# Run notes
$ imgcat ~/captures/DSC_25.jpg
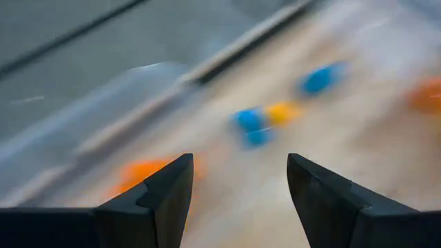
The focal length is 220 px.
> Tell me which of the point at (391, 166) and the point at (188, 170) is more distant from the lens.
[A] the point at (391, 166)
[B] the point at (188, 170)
A
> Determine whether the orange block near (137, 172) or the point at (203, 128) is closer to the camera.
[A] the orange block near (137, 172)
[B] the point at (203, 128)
A
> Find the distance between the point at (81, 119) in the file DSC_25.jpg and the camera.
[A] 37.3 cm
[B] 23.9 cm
A
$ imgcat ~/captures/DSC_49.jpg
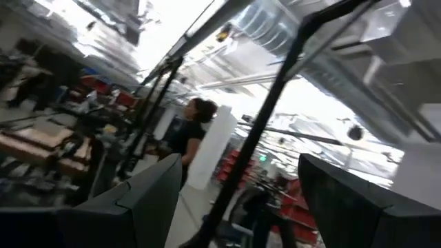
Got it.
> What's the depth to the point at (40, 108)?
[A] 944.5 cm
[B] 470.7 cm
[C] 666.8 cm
B
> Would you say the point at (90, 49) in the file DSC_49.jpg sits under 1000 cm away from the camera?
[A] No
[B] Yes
B
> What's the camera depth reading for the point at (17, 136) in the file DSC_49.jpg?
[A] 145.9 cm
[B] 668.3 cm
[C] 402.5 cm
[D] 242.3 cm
A
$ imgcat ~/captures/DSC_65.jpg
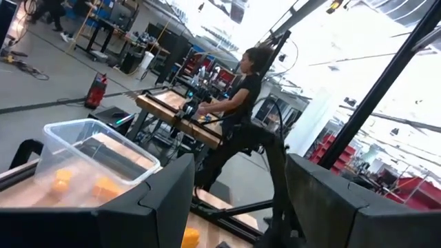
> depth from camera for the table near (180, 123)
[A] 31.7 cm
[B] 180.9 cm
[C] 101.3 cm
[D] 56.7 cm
B
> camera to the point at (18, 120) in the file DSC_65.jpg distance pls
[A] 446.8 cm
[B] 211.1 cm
B
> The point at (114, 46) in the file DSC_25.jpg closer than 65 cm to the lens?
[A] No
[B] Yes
A
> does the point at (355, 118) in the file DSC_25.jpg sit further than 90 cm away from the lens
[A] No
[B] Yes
A
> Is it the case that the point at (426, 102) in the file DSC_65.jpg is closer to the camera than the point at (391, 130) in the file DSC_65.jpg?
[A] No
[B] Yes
B
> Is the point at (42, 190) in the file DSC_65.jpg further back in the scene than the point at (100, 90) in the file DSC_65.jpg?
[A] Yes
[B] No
B
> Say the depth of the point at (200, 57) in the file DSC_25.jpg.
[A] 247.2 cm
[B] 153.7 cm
B
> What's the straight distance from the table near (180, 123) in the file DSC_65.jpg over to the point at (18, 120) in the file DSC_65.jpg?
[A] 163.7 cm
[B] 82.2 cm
A
